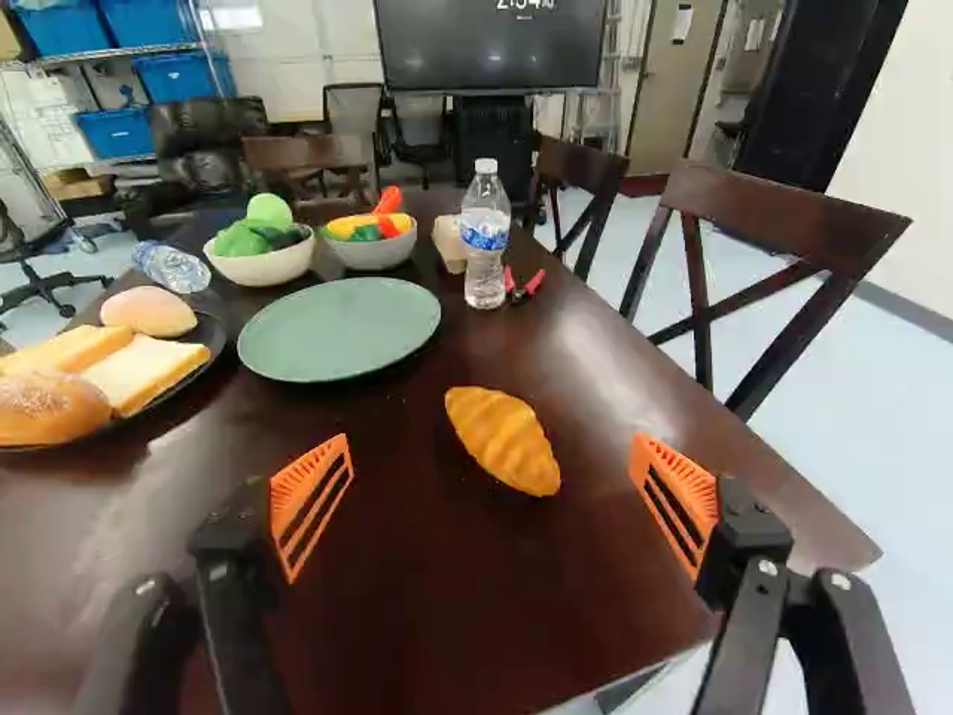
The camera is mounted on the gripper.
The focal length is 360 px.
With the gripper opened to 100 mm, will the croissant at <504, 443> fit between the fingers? yes
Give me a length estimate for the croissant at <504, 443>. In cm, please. Roughly 10.9 cm at its longest.
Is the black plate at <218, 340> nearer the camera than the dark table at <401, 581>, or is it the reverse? The dark table is nearer the lens.
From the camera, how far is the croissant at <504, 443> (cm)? That's 28.6 cm.
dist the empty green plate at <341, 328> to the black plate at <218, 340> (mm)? ~155 mm
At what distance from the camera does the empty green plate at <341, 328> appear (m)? I'd estimate 0.486 m.
